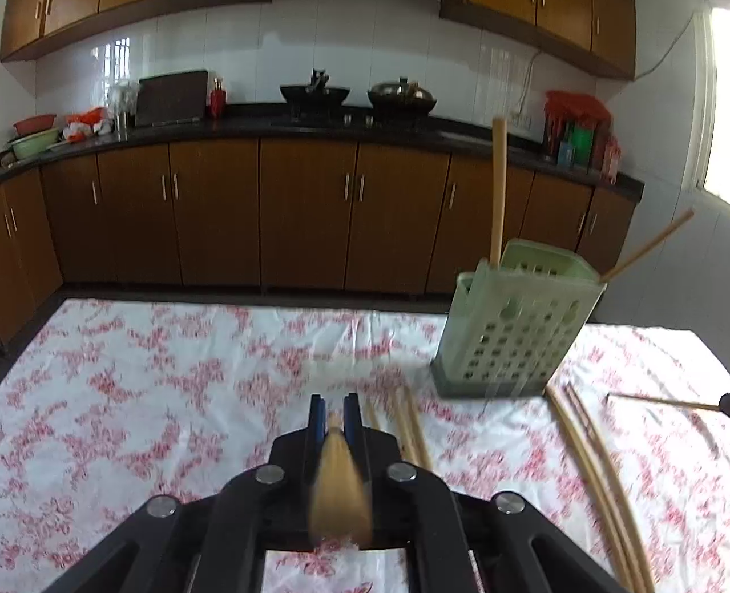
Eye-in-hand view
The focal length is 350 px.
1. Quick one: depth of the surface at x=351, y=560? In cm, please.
18.3
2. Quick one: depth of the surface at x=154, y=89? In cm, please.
141.7
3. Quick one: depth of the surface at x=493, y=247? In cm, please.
23.9
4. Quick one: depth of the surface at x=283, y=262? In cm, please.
151.2
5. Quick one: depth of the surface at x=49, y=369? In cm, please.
25.9
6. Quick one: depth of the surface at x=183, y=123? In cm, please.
144.2
